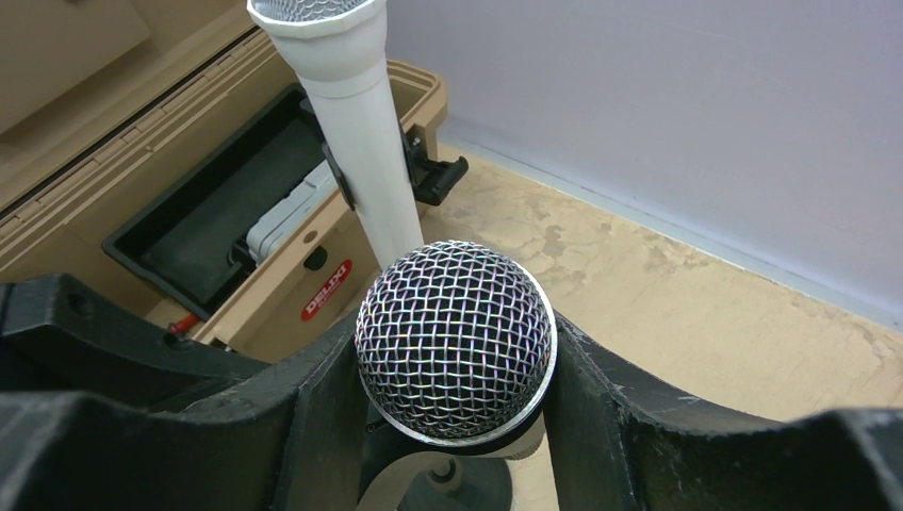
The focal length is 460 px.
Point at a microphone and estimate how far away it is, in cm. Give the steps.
Position in the image: (456, 334)
Opposite edges: (456, 241), (456, 446)
Size in the image = 446 - 241 = 205 px
Physical size ≈ 5.0 cm
Depth = focal length · physical size / size in the image = 460 · 5.0 / 205 = 11.2 cm
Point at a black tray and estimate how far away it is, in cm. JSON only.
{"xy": [174, 242], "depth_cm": 50.1}
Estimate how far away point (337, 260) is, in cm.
46.2
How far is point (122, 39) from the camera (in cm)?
43.6
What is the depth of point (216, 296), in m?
0.492
